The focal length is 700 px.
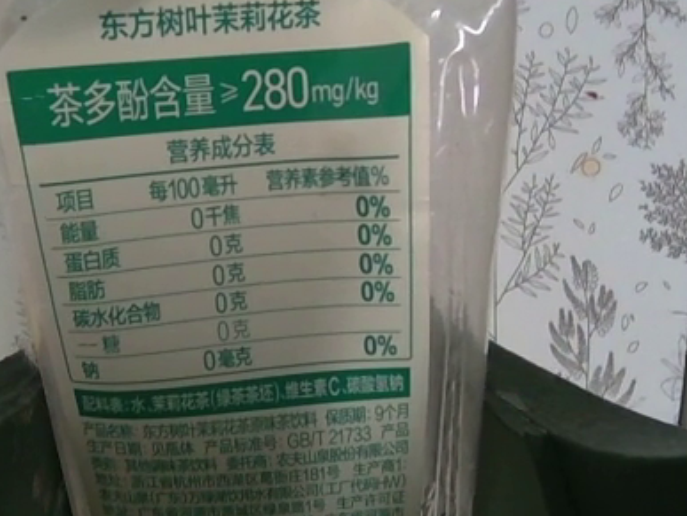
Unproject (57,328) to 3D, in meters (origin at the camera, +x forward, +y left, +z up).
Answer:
(0.073, 0.031, -0.008)

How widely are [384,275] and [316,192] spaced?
1.2 centimetres

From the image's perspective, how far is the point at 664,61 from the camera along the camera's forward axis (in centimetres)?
30.0

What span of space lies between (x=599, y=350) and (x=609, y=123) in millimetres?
96

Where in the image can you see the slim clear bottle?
(238, 229)

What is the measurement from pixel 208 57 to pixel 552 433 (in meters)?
0.051

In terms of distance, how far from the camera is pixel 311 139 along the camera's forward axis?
6.9 centimetres

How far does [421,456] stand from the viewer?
0.282 ft

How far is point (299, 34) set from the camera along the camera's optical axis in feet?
0.213

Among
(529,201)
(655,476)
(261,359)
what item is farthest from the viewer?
(529,201)

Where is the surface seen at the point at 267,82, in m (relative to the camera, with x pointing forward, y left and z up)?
(0.066, 0.007, 0.017)

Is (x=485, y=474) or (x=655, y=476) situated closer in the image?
(x=655, y=476)

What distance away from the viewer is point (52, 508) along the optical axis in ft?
0.271

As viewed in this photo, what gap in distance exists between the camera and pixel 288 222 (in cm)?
7.2

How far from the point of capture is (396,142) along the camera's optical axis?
70mm

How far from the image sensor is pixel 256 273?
0.241 feet

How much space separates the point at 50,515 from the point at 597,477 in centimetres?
6.1

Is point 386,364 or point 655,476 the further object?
point 386,364
